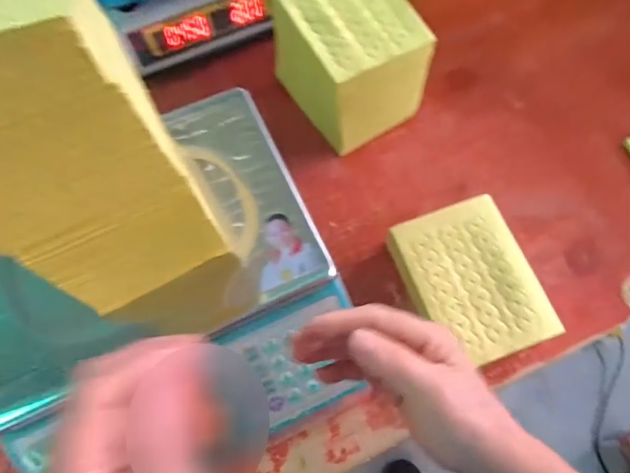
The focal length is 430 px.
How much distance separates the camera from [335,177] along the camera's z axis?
20.49 inches

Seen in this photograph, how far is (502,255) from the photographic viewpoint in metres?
0.420

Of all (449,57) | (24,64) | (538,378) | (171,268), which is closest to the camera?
(24,64)

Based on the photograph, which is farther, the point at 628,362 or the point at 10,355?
the point at 628,362

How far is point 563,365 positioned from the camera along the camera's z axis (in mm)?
1163

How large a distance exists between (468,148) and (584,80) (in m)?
0.193

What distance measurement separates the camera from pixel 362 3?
0.465 metres

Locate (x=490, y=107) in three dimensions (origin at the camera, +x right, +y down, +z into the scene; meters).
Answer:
(0.227, -0.164, 0.547)

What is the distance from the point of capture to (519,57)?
1.898 feet

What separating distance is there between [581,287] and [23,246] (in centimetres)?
49.2

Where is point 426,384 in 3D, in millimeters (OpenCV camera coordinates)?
(66, 86, 238)

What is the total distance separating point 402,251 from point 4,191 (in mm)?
318

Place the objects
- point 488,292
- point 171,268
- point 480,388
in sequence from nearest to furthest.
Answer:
point 480,388 < point 171,268 < point 488,292

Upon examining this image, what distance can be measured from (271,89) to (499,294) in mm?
396

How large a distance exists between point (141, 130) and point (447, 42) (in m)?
0.480

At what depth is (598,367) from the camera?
1.161 m

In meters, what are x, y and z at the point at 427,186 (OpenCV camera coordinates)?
(0.137, -0.058, 0.509)

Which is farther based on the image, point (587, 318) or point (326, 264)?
point (587, 318)

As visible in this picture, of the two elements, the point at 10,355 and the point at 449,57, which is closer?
the point at 10,355

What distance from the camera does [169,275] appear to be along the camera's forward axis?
0.367 metres

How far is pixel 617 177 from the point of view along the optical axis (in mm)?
486

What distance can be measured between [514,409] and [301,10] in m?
1.102

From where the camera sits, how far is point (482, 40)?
59.4cm
